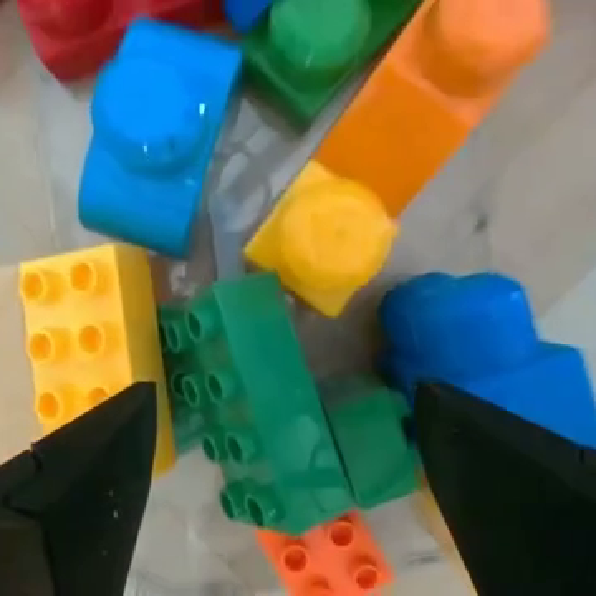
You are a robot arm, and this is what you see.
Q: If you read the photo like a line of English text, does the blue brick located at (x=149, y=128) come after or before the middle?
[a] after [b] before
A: b
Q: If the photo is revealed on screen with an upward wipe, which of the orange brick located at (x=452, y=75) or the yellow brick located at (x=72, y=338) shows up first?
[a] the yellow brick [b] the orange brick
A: a
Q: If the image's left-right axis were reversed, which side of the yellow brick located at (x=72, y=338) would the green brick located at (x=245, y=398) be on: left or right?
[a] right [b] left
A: b
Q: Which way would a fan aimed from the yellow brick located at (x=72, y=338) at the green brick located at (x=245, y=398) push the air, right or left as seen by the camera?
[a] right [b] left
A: a
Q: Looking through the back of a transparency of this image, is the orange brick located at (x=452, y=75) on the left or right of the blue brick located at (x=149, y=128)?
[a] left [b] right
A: a
